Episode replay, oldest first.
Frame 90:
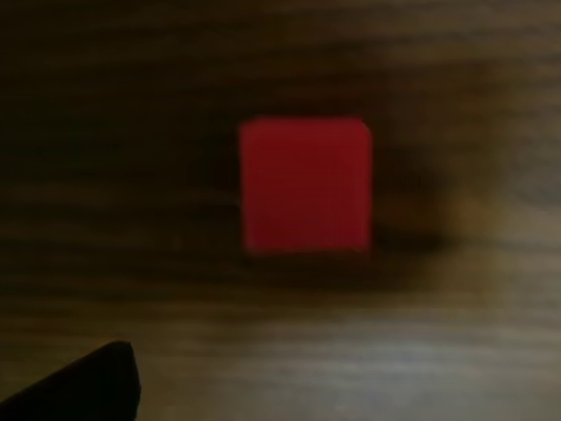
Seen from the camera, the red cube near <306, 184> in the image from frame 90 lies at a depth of 11 centimeters.
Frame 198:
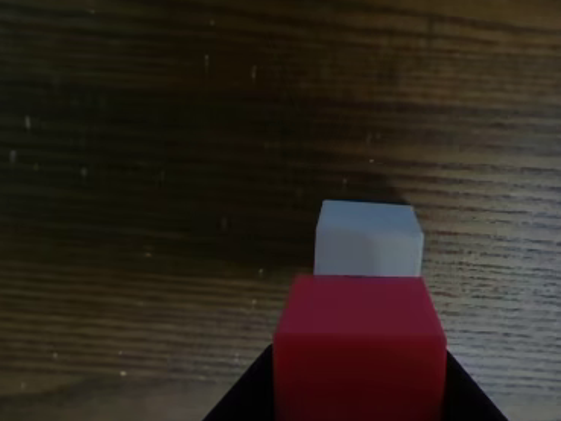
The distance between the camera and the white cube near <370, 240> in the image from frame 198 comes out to 11 centimeters.
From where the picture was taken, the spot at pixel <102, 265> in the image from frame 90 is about 14 centimeters away.
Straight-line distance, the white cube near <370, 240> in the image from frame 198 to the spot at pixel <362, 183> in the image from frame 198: 3 centimeters.
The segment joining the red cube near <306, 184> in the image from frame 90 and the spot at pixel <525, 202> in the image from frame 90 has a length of 7 centimeters.
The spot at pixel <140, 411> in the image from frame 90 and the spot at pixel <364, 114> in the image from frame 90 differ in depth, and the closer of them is the spot at pixel <364, 114> in the image from frame 90.
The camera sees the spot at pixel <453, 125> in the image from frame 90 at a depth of 13 centimeters.
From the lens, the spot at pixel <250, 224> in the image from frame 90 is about 11 centimeters away.
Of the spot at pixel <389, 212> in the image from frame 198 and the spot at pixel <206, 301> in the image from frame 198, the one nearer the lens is the spot at pixel <389, 212> in the image from frame 198.
